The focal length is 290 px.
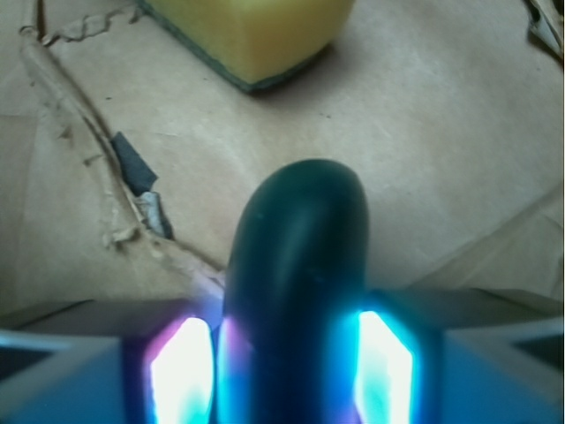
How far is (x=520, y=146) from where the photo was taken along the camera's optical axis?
0.06 m

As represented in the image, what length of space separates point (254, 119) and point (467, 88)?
4.9 centimetres

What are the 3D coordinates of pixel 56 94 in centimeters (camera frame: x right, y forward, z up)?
(-5.1, 6.6, 2.9)

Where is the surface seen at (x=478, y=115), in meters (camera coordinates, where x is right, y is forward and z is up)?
(0.048, 0.063, 0.023)

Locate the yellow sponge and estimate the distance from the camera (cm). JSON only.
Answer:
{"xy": [252, 35], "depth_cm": 4.5}

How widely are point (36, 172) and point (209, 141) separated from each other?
1.70 inches

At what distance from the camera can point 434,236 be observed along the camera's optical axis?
6.4 centimetres

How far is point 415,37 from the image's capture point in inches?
2.51

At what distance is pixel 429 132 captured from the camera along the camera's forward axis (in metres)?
0.06

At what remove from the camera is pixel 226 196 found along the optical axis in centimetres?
6.8

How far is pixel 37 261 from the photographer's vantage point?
0.221ft

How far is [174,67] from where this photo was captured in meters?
0.07

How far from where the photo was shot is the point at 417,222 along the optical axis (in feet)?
0.21

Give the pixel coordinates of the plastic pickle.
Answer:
[298,265]

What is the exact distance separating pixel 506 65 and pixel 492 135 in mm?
17

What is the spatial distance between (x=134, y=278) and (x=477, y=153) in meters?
0.08
